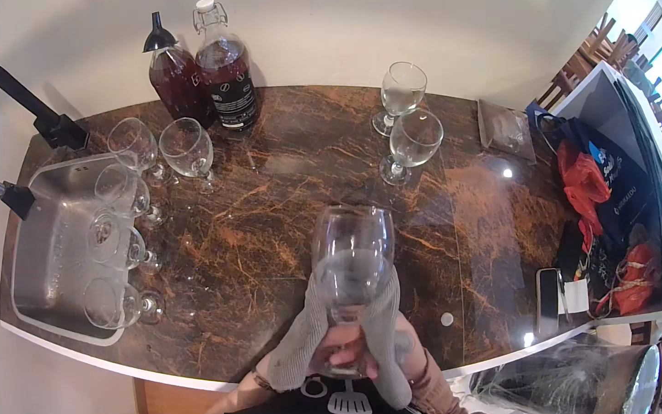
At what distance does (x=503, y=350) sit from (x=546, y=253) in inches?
9.70

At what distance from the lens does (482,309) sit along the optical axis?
1.520 ft

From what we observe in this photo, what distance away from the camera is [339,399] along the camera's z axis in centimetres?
25.7

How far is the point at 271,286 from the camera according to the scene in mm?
448

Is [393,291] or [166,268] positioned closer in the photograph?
[393,291]

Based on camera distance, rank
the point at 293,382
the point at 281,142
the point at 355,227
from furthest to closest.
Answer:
the point at 281,142 > the point at 355,227 > the point at 293,382

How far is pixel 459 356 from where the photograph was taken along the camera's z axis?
0.431 meters

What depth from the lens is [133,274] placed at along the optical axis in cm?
42.6

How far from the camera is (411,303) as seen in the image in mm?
459

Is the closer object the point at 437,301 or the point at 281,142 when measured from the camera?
the point at 437,301

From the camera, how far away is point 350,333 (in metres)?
0.232

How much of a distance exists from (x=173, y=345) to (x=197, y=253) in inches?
6.91

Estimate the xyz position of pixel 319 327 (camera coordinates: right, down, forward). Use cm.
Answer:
(-0.9, 10.8, 23.9)

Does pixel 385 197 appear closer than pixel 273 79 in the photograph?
Yes

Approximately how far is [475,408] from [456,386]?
0.106 m

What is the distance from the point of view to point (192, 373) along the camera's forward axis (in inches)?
14.90

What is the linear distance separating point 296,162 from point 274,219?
0.117 metres

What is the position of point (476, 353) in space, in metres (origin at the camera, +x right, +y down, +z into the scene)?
(0.283, 0.271, 0.434)

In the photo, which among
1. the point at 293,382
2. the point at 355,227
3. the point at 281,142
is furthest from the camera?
the point at 281,142

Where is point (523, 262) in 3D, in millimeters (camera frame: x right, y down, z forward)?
(420, 112, 501)

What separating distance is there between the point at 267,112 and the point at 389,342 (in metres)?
0.500

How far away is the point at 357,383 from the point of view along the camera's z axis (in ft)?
1.022

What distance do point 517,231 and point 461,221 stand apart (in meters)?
0.155
